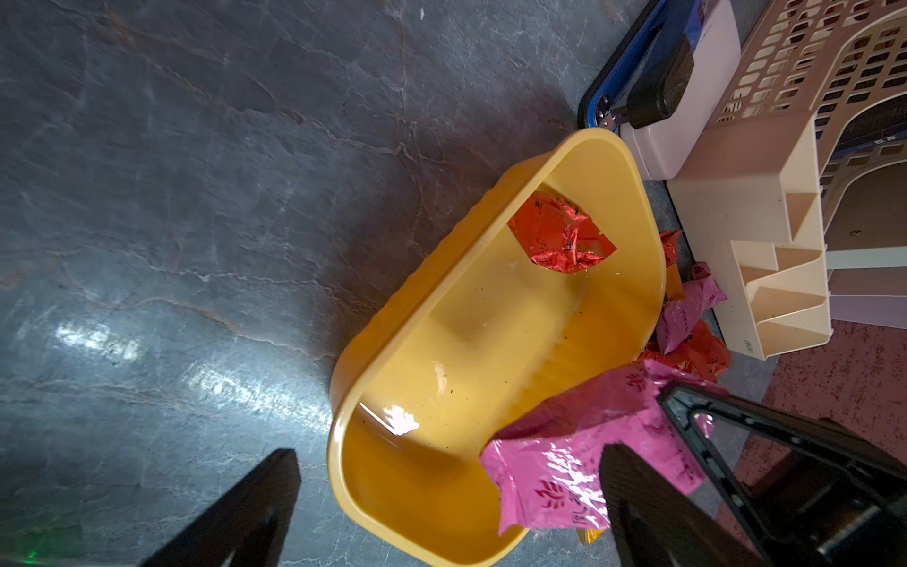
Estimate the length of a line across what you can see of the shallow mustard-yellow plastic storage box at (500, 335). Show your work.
True size ≈ 23.8 cm
Edges: (376, 534), (622, 143)
Apparent size = √((622 - 376)² + (534 - 143)²) = 462 px
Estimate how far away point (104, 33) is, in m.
0.13
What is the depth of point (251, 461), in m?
0.18
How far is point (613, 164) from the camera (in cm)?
20.3
